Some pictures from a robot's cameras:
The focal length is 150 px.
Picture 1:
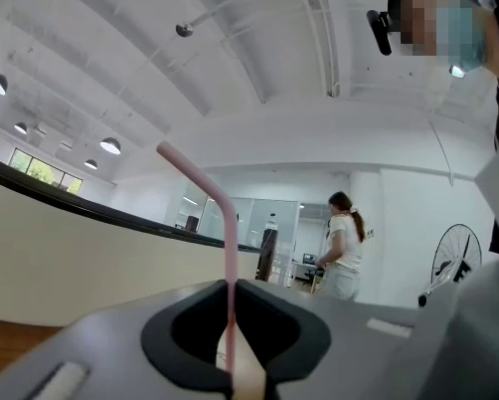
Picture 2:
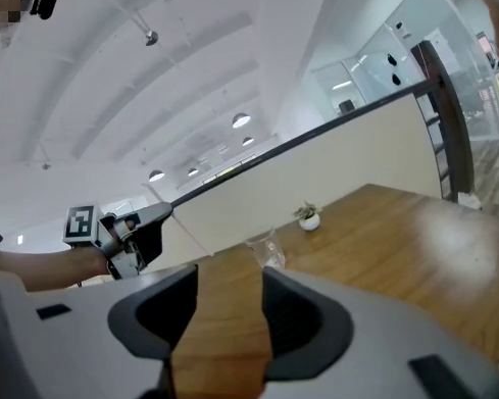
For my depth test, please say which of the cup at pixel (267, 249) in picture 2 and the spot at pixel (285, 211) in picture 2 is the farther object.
the spot at pixel (285, 211) in picture 2
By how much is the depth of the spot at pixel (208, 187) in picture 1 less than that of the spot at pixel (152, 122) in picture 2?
3.40 m
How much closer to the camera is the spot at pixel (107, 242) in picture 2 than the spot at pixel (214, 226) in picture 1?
4.27 m
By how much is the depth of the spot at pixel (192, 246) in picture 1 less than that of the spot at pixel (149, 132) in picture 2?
3.25 m
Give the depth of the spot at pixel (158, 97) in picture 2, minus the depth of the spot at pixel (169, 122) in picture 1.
-0.69 m
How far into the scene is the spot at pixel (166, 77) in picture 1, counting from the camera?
2.27 m
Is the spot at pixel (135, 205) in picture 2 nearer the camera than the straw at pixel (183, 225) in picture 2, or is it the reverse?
the straw at pixel (183, 225) in picture 2
